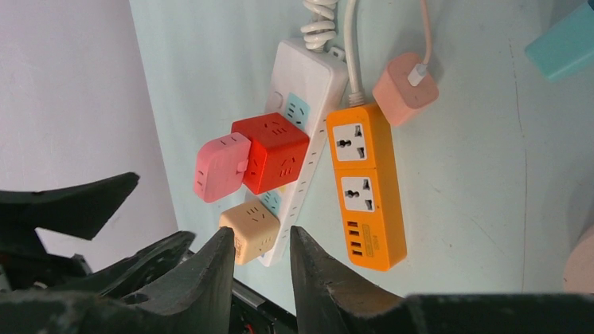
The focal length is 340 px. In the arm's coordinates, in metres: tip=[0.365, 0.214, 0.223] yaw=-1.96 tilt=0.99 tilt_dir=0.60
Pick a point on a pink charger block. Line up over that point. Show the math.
Pink charger block: pixel (224, 151)
Spot straight below the gripper: (471, 150)
Offset right in the picture ≈ -0.155 m
Offset up in the picture ≈ -0.014 m
Picture right, in the arm's axes = (cos(yaw), sin(yaw)) = (cos(-1.96), sin(-1.96)) = (-0.379, -0.925)
Picture up, in the arm's axes = (-sin(yaw), cos(yaw)) = (0.925, -0.379)
Move = offset right × picture right + offset up × picture up = -0.155 × (-0.379, -0.925) + (-0.014) × (0.925, -0.379) = (0.046, 0.149) m
Goal = tip + move = (0.365, 0.214) + (0.046, 0.149) = (0.411, 0.363) m
Length of the move = √(0.046² + 0.149²) = 0.156 m
Already lined up (within 0.02 m)? 0.156 ≥ 0.02, so no
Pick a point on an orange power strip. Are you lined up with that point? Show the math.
Orange power strip: pixel (360, 129)
Spot straight below the gripper: (471, 150)
Offset right in the picture ≈ -0.083 m
Offset up in the picture ≈ 0.006 m
Picture right, in the arm's axes = (cos(yaw), sin(yaw)) = (cos(-1.96), sin(-1.96)) = (-0.379, -0.925)
Picture up, in the arm's axes = (-sin(yaw), cos(yaw)) = (0.925, -0.379)
Move = offset right × picture right + offset up × picture up = -0.083 × (-0.379, -0.925) + 0.006 × (0.925, -0.379) = (0.037, 0.075) m
Goal = tip + move = (0.365, 0.214) + (0.037, 0.075) = (0.402, 0.289) m
Length of the move = √(0.037² + 0.075²) = 0.084 m
Lined up (within 0.02 m)? 0.084 ≥ 0.02, so no
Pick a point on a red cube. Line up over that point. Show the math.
Red cube: pixel (280, 141)
Spot straight below the gripper: (471, 150)
Offset right in the picture ≈ -0.147 m
Offset up in the picture ≈ -0.013 m (measured in the arm's xy plane; from this camera angle, the point appears above the landing spot)
Picture right, in the arm's axes = (cos(yaw), sin(yaw)) = (cos(-1.96), sin(-1.96)) = (-0.379, -0.925)
Picture up, in the arm's axes = (-sin(yaw), cos(yaw)) = (0.925, -0.379)
Move = offset right × picture right + offset up × picture up = -0.147 × (-0.379, -0.925) + (-0.013) × (0.925, -0.379) = (0.044, 0.141) m
Goal = tip + move = (0.365, 0.214) + (0.044, 0.141) = (0.409, 0.355) m
Length of the move = √(0.044² + 0.141²) = 0.148 m
Already lined up (within 0.02 m)? 0.148 ≥ 0.02, so no
